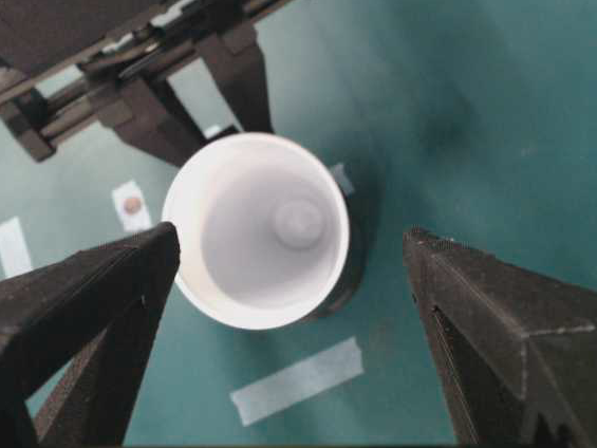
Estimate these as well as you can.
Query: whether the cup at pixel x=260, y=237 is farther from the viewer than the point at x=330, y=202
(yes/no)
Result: Yes.
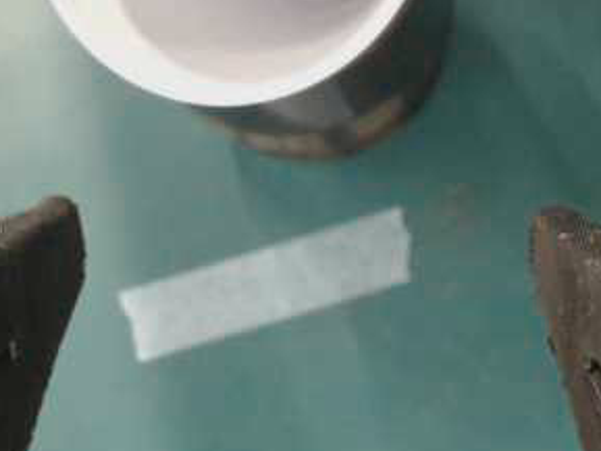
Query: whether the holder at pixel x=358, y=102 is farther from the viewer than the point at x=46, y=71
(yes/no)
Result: No.
